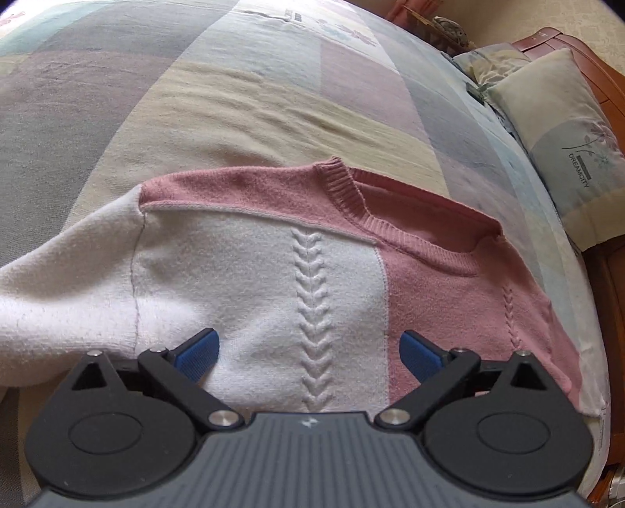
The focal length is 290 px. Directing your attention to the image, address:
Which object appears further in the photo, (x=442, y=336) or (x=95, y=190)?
(x=442, y=336)

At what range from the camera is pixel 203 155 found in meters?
0.197

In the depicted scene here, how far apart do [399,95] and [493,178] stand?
21.3 cm

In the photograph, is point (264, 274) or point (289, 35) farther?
point (289, 35)

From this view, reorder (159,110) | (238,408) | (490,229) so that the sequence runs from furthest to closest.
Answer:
(490,229)
(159,110)
(238,408)

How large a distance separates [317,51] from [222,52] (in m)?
0.171

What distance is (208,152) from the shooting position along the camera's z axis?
0.200 meters

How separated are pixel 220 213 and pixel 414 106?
391 mm

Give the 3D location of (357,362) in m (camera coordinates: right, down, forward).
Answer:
(0.030, 0.063, 0.177)

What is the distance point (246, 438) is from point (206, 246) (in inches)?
5.11

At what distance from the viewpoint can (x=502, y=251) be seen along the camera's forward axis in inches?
11.14

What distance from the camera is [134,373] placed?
0.079 m

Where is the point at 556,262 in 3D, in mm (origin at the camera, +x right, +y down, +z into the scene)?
(496, -4, 429)

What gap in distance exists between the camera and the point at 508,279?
0.947 ft

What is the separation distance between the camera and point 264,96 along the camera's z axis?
258 mm

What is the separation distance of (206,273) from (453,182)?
318 millimetres

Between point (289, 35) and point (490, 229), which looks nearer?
point (490, 229)

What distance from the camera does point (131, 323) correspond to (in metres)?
0.112

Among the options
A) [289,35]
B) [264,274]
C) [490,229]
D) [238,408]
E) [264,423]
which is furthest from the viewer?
[289,35]

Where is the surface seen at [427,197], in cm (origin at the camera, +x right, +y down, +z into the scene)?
(11.4, -6.4, 26.0)

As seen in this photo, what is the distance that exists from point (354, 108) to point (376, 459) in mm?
352

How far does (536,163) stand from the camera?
637 mm

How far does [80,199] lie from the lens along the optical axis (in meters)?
0.145
